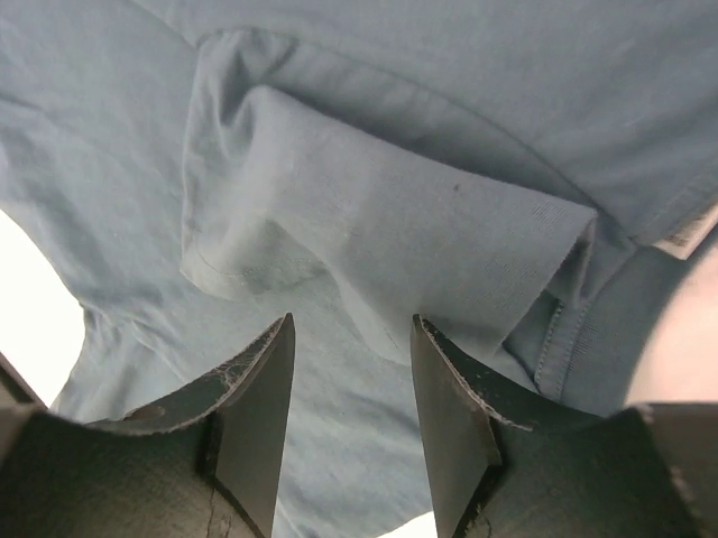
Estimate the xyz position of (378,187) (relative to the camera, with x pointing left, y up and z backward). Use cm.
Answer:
(-0.7, 2.6, -14.1)

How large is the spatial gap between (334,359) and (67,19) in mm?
268

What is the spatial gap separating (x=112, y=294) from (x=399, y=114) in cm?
22.1

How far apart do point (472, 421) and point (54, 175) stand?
33.7cm

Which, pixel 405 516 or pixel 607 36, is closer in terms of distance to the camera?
pixel 607 36

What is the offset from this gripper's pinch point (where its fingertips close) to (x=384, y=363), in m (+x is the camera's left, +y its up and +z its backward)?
(-0.014, -0.022, -0.053)

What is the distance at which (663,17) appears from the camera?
0.13m

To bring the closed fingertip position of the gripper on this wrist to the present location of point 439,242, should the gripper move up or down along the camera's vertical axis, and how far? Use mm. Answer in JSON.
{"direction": "up", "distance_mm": 29}

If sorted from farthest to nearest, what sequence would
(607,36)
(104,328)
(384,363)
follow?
(104,328) → (384,363) → (607,36)

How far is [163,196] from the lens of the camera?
0.832 feet

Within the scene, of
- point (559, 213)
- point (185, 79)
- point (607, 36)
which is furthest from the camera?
point (185, 79)

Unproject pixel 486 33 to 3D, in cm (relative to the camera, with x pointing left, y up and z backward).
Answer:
(-4.7, 8.6, -15.8)

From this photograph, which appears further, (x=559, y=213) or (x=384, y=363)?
(x=384, y=363)

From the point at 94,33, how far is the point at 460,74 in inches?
9.01

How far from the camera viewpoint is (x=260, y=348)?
4.57 inches

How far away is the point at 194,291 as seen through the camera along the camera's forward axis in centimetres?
25.5

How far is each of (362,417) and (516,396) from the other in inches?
5.52

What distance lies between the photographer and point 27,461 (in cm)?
3.5

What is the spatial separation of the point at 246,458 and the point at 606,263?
0.437 feet

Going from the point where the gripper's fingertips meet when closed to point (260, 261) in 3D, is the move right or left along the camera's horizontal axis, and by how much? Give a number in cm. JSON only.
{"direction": "left", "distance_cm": 3.9}

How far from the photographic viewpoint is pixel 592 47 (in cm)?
14.4

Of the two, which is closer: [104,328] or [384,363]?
[384,363]

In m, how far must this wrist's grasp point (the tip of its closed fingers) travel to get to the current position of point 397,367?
0.06

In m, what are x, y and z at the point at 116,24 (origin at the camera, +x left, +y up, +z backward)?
(0.139, 0.142, -0.250)

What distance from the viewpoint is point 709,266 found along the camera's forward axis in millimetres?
139

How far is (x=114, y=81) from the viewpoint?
25.8 centimetres

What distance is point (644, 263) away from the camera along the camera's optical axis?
0.482 ft
